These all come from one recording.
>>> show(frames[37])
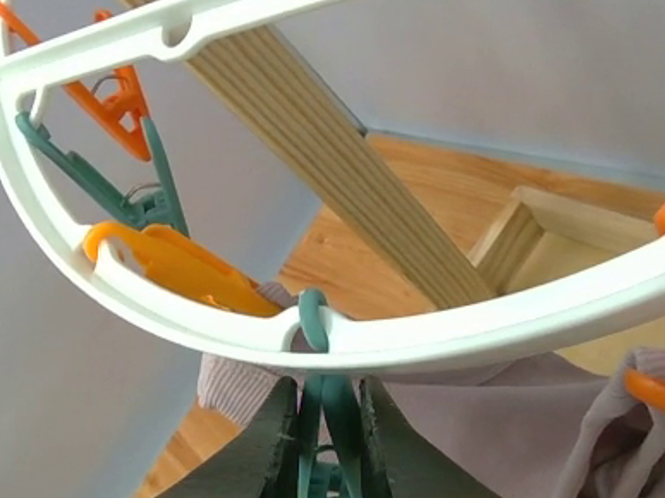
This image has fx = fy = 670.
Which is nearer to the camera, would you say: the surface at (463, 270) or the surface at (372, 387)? The surface at (372, 387)
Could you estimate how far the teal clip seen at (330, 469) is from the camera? 0.138 m
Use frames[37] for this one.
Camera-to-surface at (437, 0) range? 0.560 m
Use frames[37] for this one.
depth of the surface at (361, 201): 0.458 m
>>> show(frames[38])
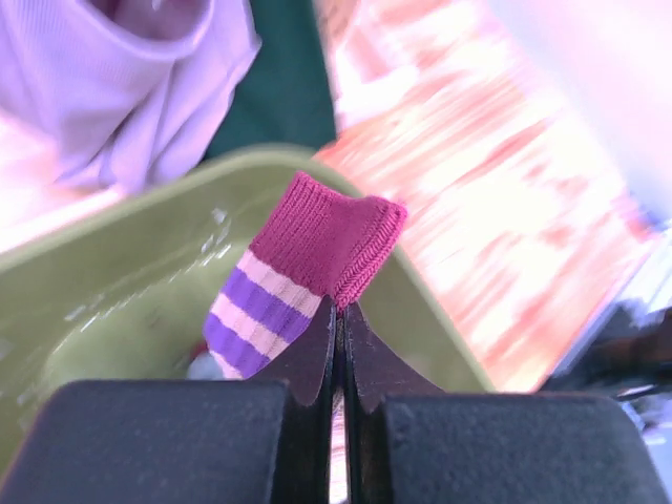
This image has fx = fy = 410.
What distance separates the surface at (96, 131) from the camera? 0.267 m
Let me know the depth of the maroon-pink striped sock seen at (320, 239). 0.157 m
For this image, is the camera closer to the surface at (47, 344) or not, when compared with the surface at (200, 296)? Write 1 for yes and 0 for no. 1
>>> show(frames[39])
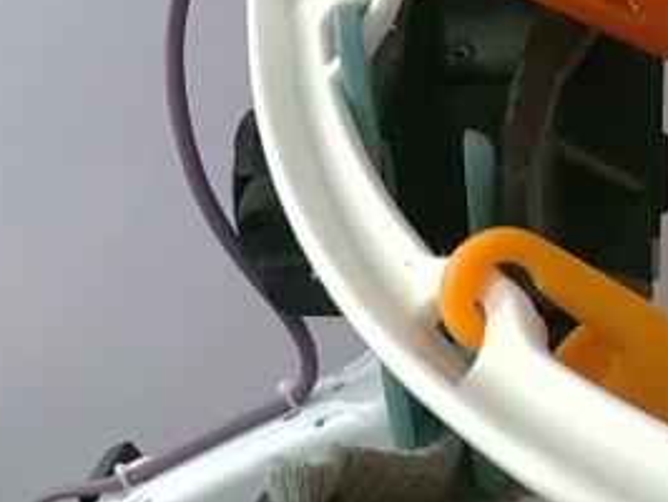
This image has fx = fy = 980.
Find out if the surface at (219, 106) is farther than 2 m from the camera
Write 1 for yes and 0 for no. 0
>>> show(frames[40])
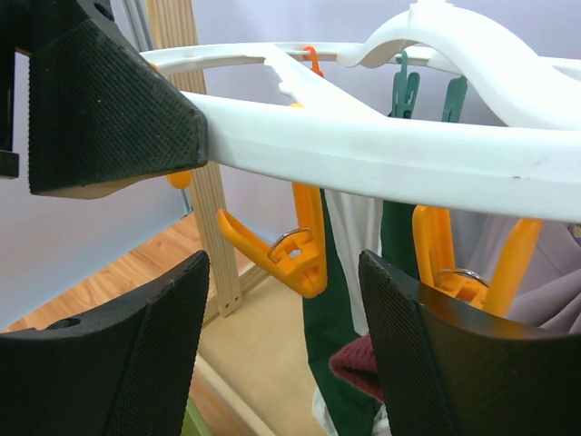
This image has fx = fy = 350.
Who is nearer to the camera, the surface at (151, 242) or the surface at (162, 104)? The surface at (162, 104)
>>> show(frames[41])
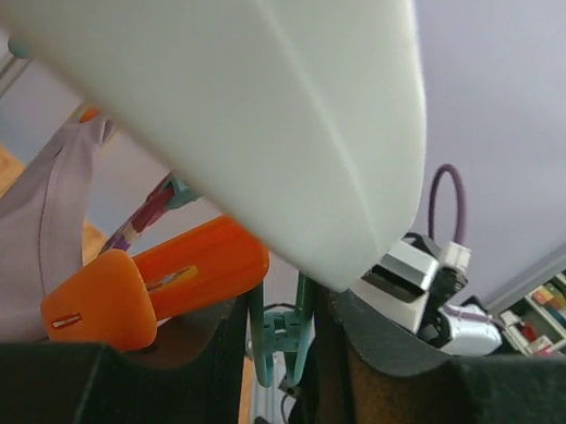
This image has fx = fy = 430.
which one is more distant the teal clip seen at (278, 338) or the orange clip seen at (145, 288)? The teal clip
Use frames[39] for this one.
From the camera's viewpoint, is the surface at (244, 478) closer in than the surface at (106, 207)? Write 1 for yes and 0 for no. 1
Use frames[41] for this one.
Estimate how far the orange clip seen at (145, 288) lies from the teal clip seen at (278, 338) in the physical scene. 0.050 m
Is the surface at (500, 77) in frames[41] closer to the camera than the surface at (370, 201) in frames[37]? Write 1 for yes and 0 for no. 0
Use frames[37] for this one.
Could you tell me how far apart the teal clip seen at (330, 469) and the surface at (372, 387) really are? 0.023 m
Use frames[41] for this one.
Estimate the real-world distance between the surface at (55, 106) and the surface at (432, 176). 0.725 m
